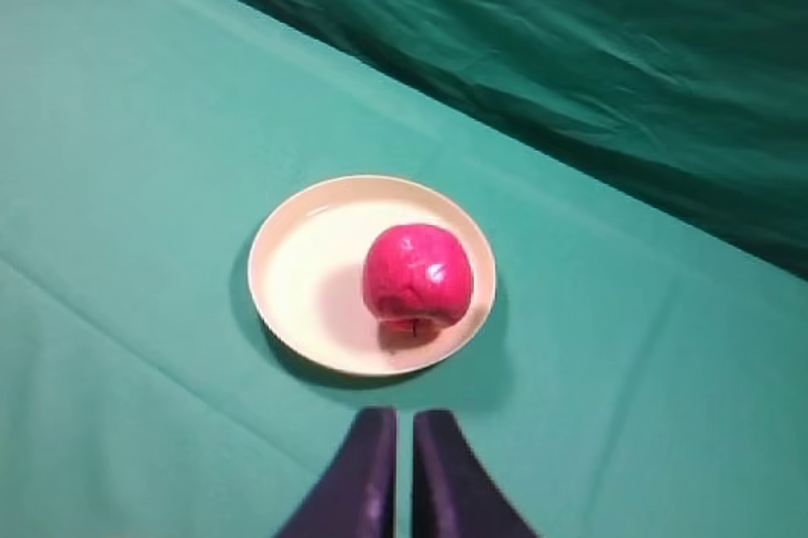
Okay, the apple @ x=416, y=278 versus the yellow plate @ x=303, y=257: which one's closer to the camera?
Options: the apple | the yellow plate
the apple

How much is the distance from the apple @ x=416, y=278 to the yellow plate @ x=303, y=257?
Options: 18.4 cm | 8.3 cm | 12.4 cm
12.4 cm

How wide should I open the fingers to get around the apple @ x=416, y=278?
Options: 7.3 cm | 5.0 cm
7.3 cm

